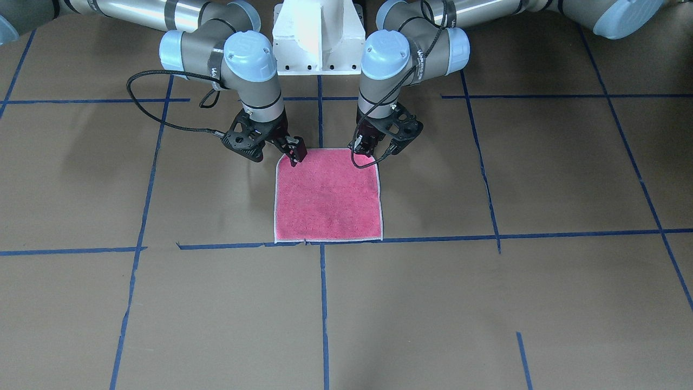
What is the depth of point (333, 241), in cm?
83.6
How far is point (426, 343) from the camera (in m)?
0.756
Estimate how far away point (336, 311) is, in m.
0.775
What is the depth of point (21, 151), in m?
0.887
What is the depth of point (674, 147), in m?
0.976
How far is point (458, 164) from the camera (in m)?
0.926
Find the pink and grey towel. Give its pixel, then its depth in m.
(320, 195), 0.884 m
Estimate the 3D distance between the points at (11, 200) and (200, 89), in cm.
49.0
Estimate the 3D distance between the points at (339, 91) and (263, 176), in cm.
31.6
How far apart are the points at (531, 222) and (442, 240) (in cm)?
22.0
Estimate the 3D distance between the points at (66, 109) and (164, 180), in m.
0.345
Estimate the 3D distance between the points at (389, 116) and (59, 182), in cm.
76.2
